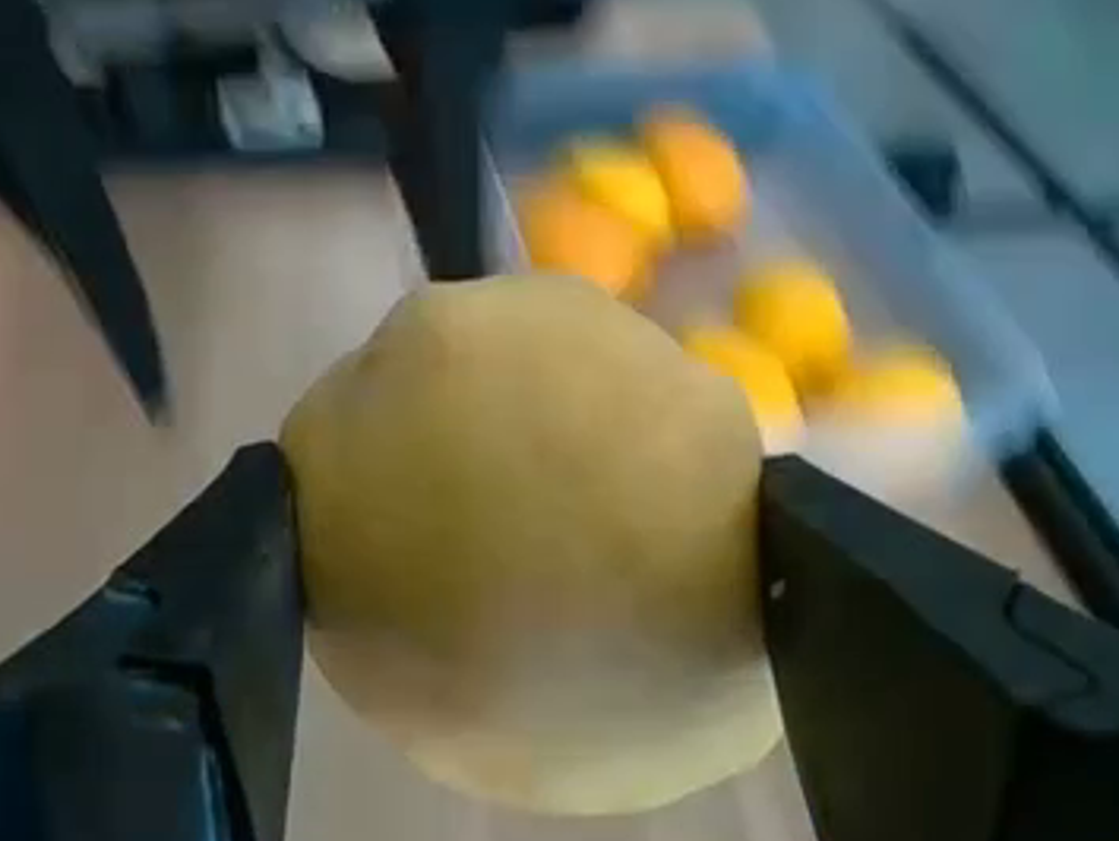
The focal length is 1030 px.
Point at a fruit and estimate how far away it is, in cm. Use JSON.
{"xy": [526, 450], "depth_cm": 9.3}
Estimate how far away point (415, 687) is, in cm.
9.6
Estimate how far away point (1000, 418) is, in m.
0.382
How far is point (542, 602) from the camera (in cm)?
9.1
